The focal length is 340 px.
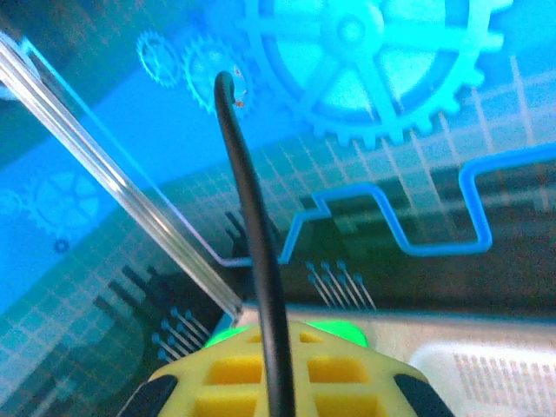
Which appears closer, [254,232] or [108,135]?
[254,232]

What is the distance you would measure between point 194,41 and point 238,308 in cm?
70.5

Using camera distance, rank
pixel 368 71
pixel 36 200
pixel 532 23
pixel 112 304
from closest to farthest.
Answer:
pixel 532 23
pixel 368 71
pixel 36 200
pixel 112 304

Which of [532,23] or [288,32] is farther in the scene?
[288,32]

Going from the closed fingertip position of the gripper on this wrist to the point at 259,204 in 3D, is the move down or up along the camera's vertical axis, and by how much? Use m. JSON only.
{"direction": "up", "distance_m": 0.036}

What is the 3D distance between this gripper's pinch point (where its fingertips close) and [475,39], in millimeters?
356

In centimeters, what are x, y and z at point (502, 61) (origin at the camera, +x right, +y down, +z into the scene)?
(21.5, -14.5, 32.3)

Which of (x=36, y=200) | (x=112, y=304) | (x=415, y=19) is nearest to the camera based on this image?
(x=415, y=19)

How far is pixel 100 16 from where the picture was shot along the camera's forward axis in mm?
498

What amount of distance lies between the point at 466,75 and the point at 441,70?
2.5cm

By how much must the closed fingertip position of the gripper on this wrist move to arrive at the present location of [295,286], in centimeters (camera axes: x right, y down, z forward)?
(3.6, 13.4, 68.0)

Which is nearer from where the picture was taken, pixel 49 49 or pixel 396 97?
pixel 396 97

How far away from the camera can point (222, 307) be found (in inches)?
37.35

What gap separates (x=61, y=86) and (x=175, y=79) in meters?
0.29

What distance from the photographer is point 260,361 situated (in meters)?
0.07

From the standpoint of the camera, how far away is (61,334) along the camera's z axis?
657 mm

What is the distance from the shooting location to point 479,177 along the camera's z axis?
412 millimetres

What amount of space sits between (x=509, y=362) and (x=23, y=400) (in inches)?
30.48

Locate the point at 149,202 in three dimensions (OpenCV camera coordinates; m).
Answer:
(-0.304, -0.022, 0.798)

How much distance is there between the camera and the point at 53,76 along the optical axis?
0.64 meters

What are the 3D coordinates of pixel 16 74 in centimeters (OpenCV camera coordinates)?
(-49.9, -26.1, 63.9)

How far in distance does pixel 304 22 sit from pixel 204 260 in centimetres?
64.4

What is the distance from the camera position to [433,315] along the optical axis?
0.61 m

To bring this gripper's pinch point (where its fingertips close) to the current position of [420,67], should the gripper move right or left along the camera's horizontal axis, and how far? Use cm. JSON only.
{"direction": "right", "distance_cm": 15.0}

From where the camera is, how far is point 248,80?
0.47 m

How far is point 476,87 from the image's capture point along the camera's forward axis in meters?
0.35

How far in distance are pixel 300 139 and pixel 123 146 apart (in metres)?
0.41
